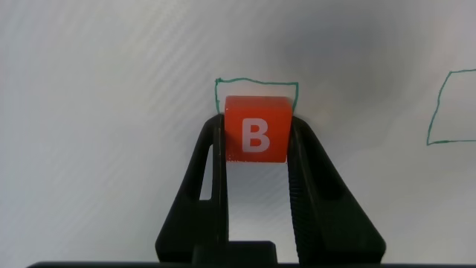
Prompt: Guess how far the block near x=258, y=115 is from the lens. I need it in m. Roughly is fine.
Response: I'd estimate 0.11 meters.

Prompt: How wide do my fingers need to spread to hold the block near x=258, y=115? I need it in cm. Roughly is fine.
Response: That'd be about 3 centimeters.

